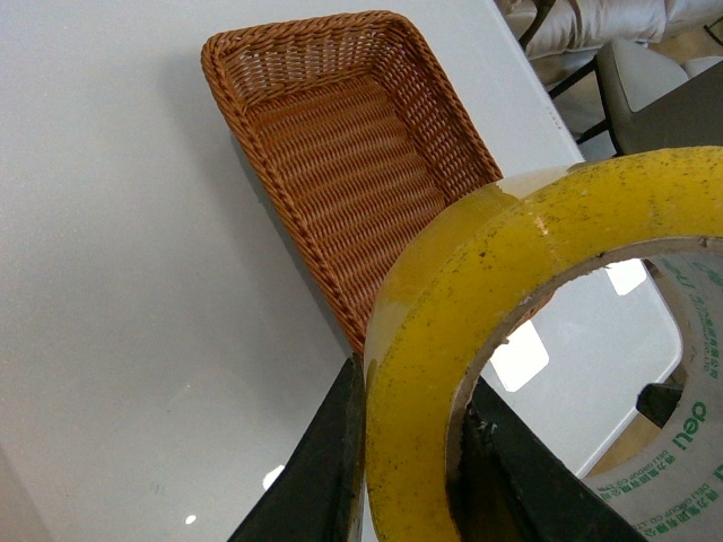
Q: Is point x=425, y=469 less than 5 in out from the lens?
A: Yep
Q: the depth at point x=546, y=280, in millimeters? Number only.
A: 74
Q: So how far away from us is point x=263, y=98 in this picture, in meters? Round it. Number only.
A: 0.43
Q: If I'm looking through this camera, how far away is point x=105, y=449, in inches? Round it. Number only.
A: 12
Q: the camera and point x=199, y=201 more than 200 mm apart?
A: Yep
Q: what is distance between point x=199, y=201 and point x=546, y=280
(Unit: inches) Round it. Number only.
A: 14
